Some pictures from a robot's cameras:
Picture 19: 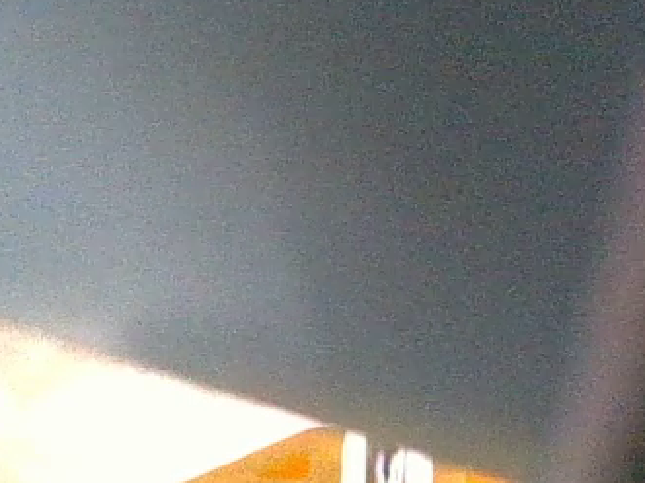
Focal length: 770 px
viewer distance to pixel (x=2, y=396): 3.9 inches
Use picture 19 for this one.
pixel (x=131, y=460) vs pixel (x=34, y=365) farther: pixel (x=131, y=460)
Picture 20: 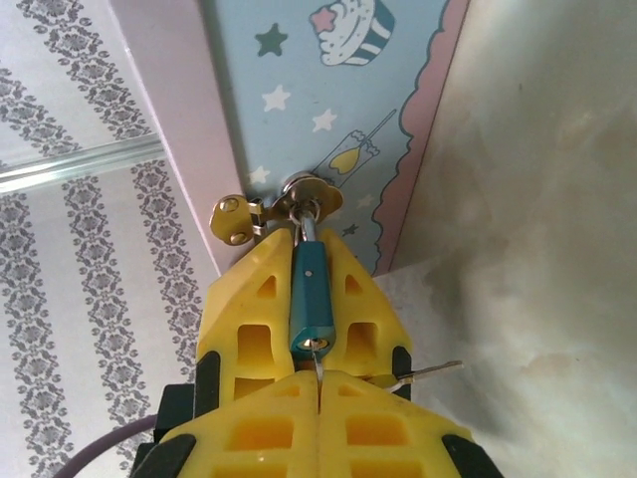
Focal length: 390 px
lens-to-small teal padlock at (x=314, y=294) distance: 3.7 inches
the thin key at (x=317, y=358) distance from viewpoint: 3.9 inches
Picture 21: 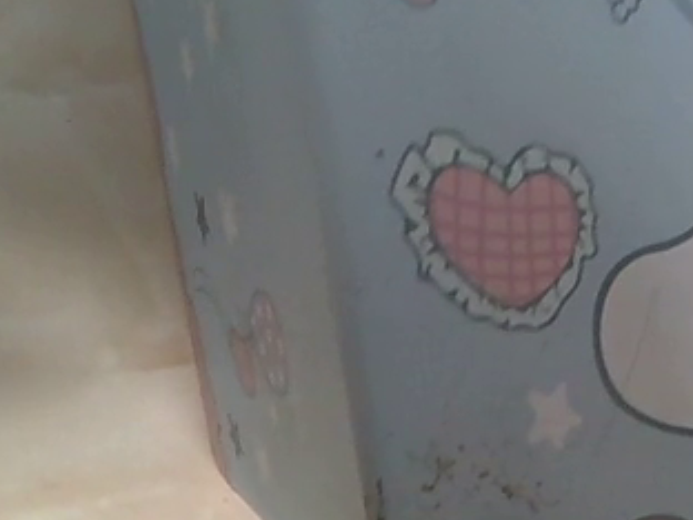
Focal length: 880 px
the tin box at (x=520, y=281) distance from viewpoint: 2.9 inches
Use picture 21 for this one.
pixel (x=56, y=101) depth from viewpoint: 5.2 inches
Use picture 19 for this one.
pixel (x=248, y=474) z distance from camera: 3.2 inches
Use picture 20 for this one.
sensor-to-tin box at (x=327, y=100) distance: 3.6 inches
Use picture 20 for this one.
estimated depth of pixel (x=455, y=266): 5.0 inches
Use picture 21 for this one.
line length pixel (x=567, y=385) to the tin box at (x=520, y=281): 0.4 inches
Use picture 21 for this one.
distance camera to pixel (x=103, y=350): 5.3 inches
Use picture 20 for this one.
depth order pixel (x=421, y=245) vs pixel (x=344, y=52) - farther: pixel (x=421, y=245)
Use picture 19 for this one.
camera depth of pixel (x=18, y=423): 4.0 inches
